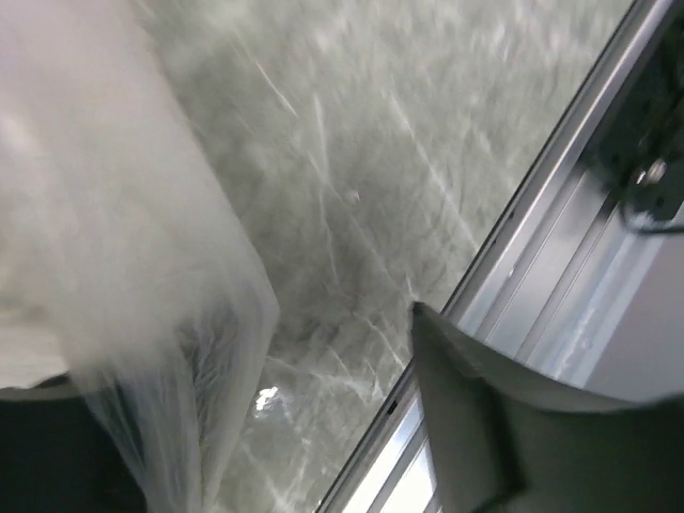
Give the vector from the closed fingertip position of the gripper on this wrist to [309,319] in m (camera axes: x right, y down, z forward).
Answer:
(-0.009, 0.011, 0.054)

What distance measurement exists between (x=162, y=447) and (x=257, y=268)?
0.11m

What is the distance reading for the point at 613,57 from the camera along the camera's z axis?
24.9 cm

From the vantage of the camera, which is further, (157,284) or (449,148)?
(449,148)

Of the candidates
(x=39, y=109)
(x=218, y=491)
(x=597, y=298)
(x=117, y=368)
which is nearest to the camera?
(x=117, y=368)

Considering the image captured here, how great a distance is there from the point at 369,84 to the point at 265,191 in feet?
0.25

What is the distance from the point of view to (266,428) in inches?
7.78

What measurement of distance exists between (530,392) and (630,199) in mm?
226

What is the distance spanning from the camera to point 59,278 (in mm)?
175

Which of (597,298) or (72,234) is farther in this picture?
(597,298)

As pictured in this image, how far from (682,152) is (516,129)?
107 mm

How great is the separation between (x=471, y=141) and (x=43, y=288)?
0.710 ft

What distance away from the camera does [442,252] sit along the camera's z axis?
22.1 cm

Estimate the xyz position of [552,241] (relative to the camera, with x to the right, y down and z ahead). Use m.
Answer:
(0.121, -0.010, 0.238)

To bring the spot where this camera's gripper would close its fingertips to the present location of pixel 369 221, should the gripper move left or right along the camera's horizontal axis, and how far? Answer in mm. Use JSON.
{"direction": "right", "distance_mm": 20}

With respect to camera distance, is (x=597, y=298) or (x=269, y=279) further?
(x=597, y=298)

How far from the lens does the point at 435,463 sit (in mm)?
110

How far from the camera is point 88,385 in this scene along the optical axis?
7.3cm

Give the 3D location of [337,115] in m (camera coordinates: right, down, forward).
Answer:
(-0.002, -0.071, 0.207)

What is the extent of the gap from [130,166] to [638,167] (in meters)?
0.27

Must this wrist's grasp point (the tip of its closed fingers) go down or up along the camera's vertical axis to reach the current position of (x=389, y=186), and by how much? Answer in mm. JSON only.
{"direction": "up", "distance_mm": 55}

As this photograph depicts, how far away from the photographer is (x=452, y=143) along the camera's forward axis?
223mm

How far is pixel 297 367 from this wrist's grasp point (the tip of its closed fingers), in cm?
6.4

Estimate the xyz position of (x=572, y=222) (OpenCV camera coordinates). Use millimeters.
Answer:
(135, -21, 242)

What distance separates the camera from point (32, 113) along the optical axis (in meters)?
0.17

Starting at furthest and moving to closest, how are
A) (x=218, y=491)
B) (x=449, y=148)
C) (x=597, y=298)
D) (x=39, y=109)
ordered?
(x=597, y=298), (x=449, y=148), (x=218, y=491), (x=39, y=109)

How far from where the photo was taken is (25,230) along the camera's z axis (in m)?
0.17
